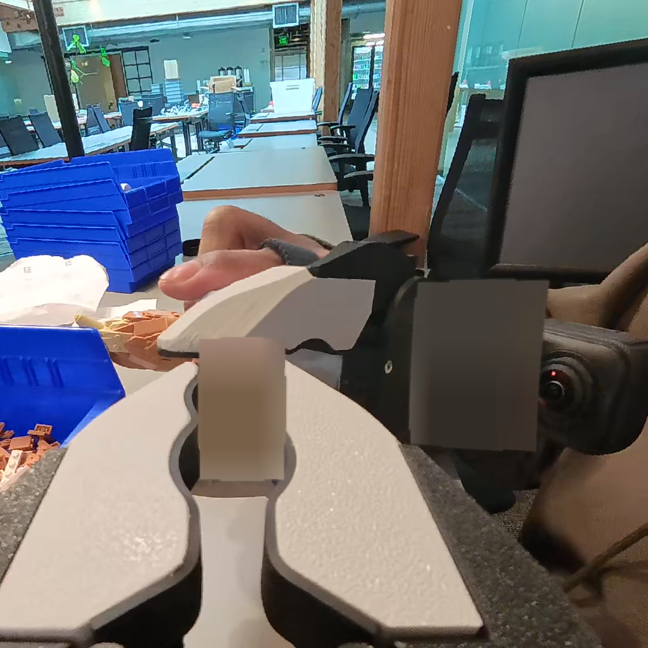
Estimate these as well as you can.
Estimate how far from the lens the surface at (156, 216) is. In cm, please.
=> 94.2
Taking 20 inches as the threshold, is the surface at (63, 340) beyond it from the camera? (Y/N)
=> N
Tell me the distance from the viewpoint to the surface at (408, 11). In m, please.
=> 1.559
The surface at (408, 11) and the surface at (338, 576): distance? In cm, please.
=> 173.9
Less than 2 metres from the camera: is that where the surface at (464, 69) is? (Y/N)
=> N
